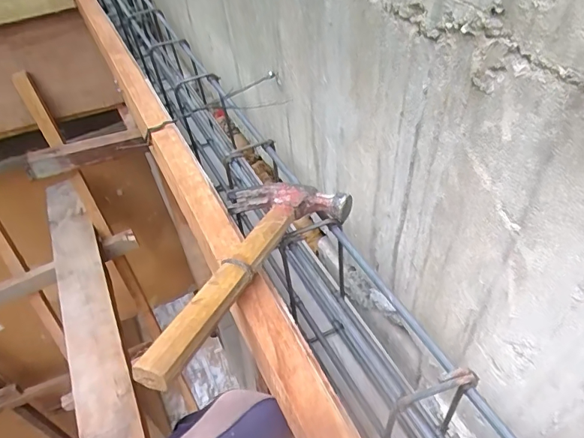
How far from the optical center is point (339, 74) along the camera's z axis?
1.486 feet

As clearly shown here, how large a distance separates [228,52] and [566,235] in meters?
0.58

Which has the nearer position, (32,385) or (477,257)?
(477,257)

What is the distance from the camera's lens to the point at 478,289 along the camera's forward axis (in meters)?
0.40

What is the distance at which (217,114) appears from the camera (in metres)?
1.02

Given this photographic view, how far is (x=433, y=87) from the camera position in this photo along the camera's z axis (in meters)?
0.34

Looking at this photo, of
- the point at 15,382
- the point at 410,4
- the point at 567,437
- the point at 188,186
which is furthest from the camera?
the point at 15,382

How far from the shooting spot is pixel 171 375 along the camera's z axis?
29.3cm

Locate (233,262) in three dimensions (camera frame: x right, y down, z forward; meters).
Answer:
(-0.050, 0.037, 0.382)

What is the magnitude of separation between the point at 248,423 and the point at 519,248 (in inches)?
14.65

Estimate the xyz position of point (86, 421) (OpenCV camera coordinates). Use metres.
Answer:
(-0.403, 0.397, 0.880)

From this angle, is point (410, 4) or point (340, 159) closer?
point (410, 4)

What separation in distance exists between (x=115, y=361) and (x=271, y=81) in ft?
2.28

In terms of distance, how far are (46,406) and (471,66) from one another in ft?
8.13

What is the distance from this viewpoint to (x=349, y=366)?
2.083ft

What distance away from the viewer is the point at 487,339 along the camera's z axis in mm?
421

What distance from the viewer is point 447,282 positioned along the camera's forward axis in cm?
43.9

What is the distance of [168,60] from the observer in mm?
1062

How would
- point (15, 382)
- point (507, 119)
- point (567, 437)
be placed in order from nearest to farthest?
point (507, 119), point (567, 437), point (15, 382)

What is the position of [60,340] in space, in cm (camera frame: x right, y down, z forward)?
(-73.9, 38.7, 143.1)

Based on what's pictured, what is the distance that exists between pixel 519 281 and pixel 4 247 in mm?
1335

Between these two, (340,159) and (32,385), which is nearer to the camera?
(340,159)

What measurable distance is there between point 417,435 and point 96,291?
871mm
